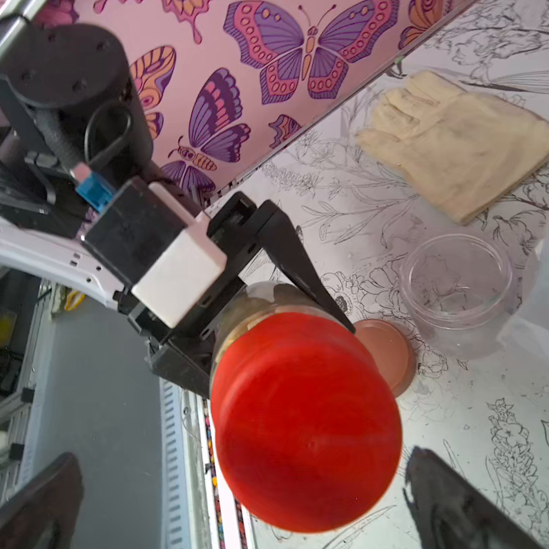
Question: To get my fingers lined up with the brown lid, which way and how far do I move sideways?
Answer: 152 millimetres to the right.

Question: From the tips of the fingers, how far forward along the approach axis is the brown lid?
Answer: 227 millimetres.

